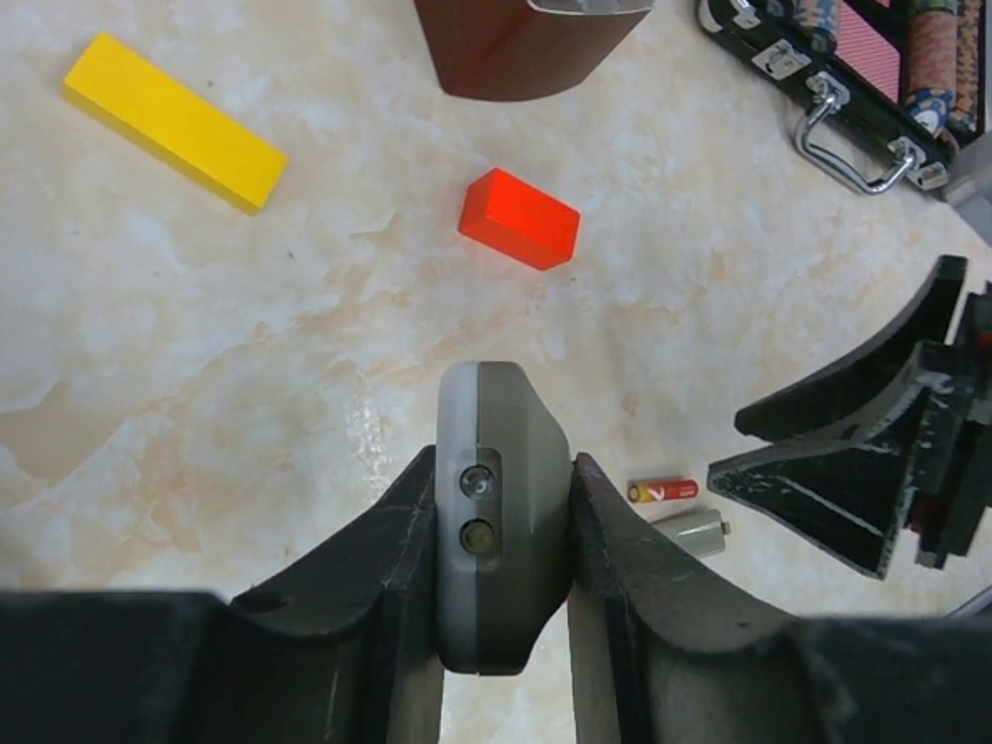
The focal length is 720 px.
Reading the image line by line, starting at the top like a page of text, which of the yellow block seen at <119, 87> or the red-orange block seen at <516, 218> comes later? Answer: the red-orange block
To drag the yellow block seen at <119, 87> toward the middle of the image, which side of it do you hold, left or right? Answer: right
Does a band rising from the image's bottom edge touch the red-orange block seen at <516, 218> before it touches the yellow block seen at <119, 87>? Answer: yes
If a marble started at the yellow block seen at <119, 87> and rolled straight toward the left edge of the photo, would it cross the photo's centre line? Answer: no
